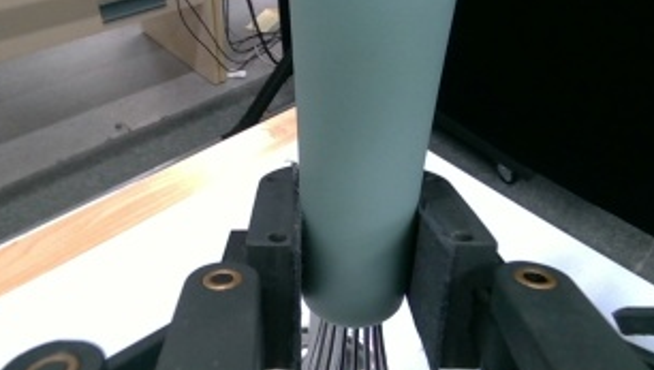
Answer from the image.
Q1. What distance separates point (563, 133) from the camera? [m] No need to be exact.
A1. 1.05

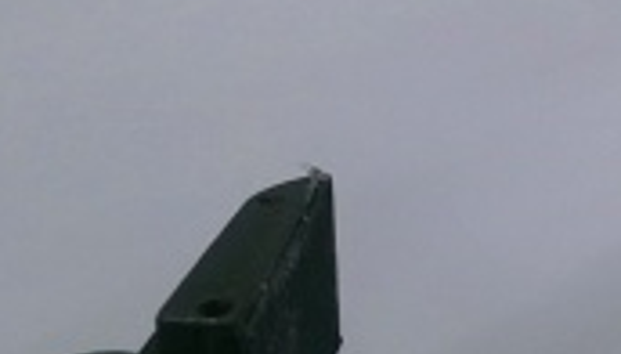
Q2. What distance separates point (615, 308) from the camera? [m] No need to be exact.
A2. 0.20

